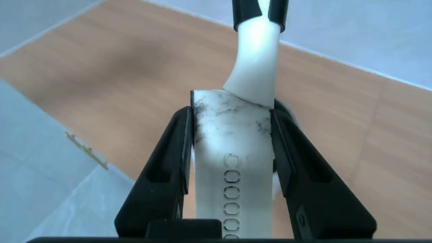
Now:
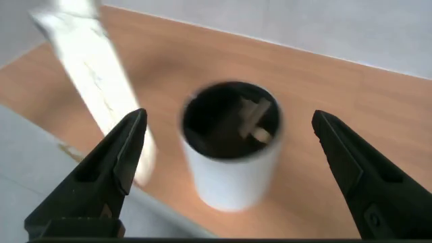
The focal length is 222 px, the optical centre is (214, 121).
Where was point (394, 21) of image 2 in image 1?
[427, 34]
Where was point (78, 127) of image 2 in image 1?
[85, 117]
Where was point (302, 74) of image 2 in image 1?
[318, 82]
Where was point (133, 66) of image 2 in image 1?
[145, 58]
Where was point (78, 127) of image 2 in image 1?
[85, 118]
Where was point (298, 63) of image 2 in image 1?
[316, 70]
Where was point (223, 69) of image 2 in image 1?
hidden
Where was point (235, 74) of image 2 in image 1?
hidden
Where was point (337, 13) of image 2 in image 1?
[364, 21]
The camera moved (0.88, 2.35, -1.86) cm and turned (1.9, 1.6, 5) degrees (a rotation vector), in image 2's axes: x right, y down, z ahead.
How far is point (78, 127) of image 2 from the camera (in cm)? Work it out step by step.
In image 1: (85, 117)
Lens distortion: small
Corrected for the turn = (85, 117) rotated by (-1.9, -1.6, -5) degrees = (77, 136)
Shift in y = 136 - 127 = 9 px, too small to triangulate
Estimated depth ~ 60.7 cm
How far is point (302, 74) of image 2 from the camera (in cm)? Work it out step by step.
In image 1: (318, 82)
Lens distortion: small
Corrected for the turn = (318, 82) rotated by (-1.9, -1.6, -5) degrees = (307, 82)
Shift in y = 82 - 74 = 8 px, too small to triangulate
Estimated depth ~ 64.7 cm
